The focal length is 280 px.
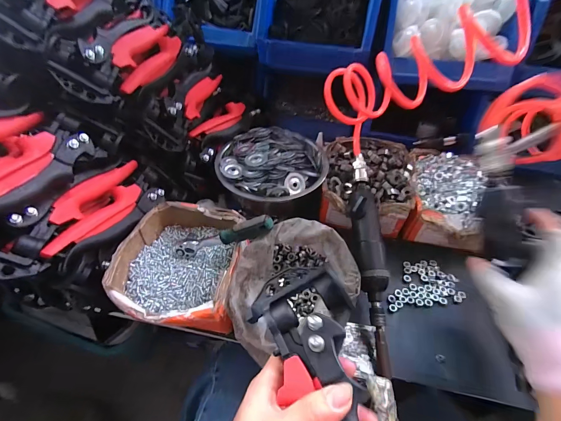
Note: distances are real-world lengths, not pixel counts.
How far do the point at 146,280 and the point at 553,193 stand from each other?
72.6 centimetres

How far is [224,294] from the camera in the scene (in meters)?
0.319

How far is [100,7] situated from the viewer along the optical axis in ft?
1.327

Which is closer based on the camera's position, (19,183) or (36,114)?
(19,183)

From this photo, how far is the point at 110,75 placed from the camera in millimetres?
381

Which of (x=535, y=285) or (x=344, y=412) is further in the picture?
(x=535, y=285)

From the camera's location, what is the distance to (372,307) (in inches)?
13.73

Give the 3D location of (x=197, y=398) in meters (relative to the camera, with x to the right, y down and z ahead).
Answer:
(-0.117, 0.265, 0.399)

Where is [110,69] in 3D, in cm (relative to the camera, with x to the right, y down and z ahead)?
(-23.2, -19.2, 38.7)

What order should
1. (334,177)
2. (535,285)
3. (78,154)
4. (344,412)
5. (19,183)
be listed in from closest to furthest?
(344,412), (535,285), (19,183), (78,154), (334,177)

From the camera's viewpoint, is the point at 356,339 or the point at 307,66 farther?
the point at 307,66

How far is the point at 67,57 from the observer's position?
349 millimetres

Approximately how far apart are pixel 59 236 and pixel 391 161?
1.518 feet

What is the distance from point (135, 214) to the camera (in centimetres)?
39.1

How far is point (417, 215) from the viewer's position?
0.414 m

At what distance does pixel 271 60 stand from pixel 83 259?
1.417 ft

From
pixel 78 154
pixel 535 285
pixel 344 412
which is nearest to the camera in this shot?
pixel 344 412

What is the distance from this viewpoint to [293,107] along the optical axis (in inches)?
24.78

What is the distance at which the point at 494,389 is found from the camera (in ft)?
1.031

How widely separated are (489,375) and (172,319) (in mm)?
362

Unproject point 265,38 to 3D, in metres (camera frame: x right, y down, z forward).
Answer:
(-0.027, -0.304, 0.501)

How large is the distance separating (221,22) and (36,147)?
1.399 feet

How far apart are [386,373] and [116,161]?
1.464ft
